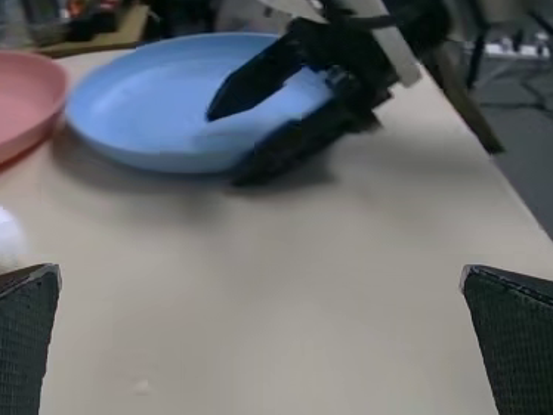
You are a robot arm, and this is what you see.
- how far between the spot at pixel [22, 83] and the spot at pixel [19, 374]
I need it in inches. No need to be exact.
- Roughly 17 inches
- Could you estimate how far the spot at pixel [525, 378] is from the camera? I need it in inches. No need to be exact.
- Roughly 3 inches
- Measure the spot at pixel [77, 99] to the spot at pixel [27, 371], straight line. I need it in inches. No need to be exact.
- Roughly 15 inches
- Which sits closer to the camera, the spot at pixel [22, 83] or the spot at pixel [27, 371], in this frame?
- The spot at pixel [27, 371]
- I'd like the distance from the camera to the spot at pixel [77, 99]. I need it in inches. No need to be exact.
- Roughly 17 inches
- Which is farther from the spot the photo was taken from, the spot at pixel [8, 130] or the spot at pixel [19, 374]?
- The spot at pixel [8, 130]
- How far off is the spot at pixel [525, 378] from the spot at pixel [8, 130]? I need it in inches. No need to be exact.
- Roughly 16 inches
